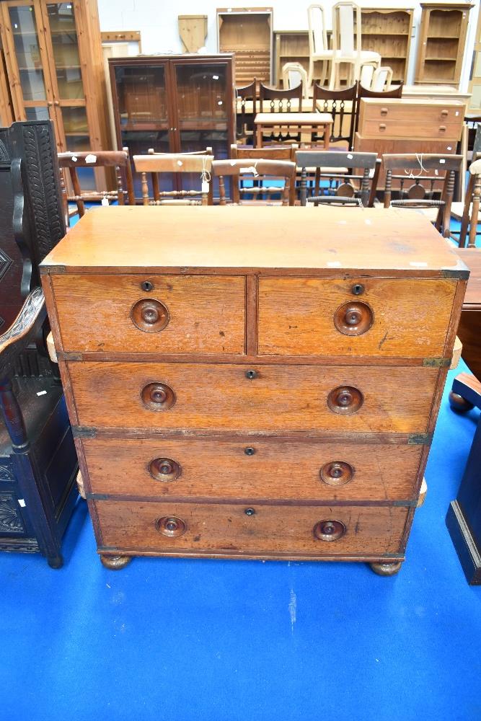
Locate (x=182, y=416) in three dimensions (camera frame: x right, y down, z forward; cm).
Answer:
(-16, 15, 144)

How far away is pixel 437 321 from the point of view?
125cm

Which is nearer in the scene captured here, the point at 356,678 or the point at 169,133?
the point at 356,678

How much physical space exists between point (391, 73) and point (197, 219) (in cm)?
655

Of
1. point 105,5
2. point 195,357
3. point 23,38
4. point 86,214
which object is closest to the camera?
point 195,357

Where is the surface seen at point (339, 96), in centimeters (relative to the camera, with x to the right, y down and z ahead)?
(105, -280, 556)

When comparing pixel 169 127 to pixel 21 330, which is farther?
pixel 169 127

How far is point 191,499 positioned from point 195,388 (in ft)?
1.33

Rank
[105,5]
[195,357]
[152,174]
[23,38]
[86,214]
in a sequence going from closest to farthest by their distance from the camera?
[195,357]
[86,214]
[152,174]
[23,38]
[105,5]

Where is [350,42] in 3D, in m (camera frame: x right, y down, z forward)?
(1.44, -4.15, 6.84)

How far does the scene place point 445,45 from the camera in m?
8.55

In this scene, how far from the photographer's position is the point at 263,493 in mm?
1568

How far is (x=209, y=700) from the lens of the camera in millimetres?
1432

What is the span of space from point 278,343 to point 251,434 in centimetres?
30

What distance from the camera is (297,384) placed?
53.9 inches

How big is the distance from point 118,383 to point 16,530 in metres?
0.74

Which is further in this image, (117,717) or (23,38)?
(23,38)

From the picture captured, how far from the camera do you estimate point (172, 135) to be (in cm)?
545

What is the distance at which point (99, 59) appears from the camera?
554 centimetres

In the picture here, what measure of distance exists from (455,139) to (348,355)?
428cm

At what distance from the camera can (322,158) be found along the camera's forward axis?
304 centimetres

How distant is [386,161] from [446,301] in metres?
2.25

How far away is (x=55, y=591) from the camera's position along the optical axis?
1719 millimetres
